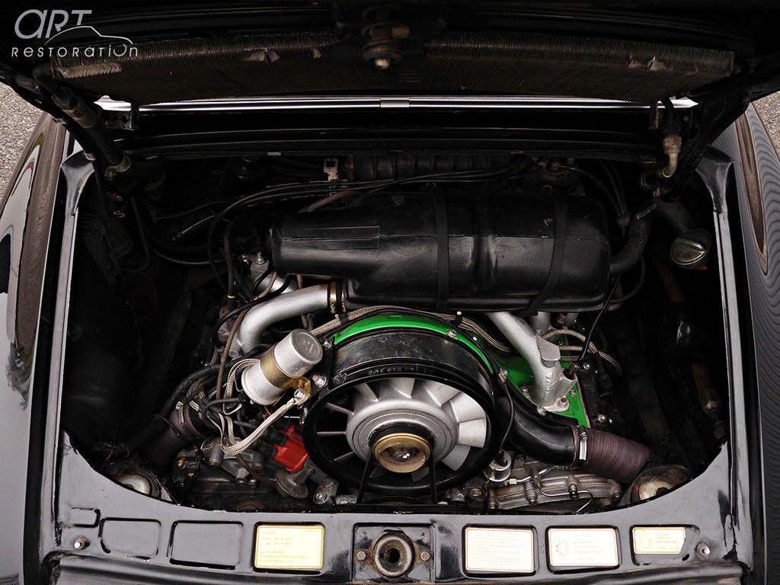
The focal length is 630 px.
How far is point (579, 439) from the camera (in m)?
0.92
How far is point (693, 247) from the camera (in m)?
0.98
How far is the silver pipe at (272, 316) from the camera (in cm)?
101.3
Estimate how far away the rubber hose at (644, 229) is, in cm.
103.2
